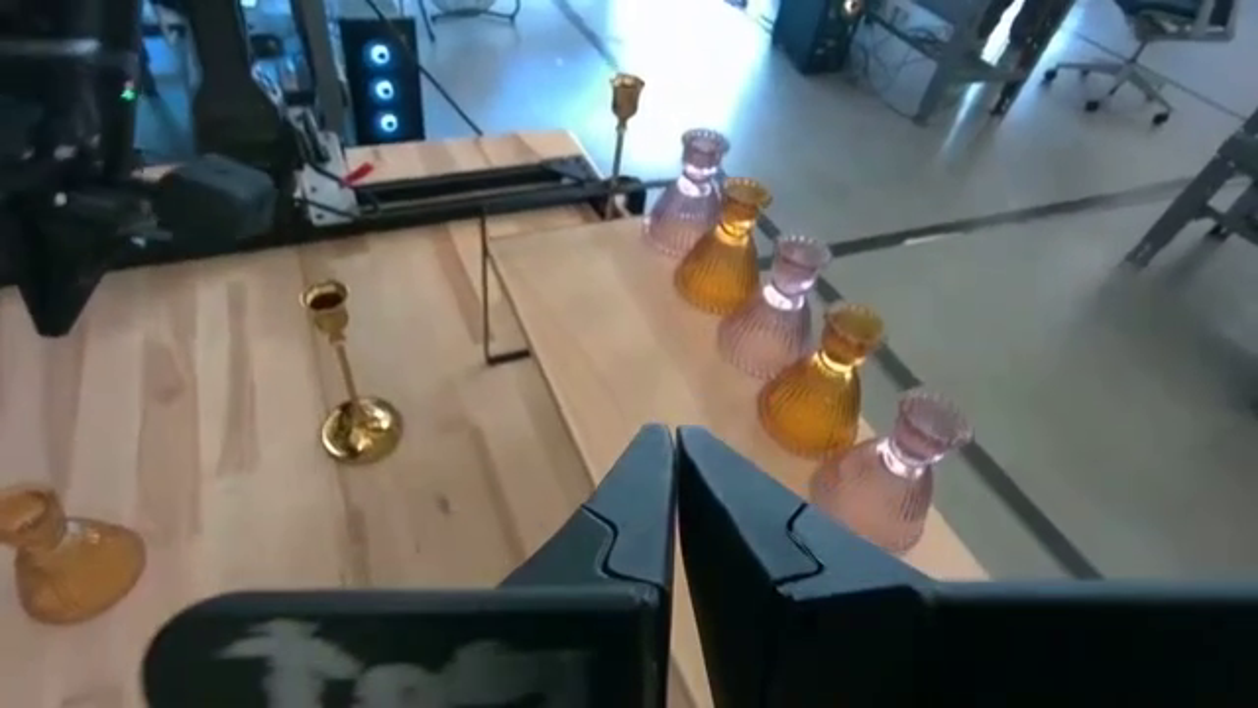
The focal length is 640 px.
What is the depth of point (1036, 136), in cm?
318.9
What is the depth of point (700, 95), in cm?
303.2
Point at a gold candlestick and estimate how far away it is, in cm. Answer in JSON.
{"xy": [360, 431], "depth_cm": 53.6}
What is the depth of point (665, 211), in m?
0.534
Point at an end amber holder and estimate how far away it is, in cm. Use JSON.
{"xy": [810, 396], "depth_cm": 40.4}
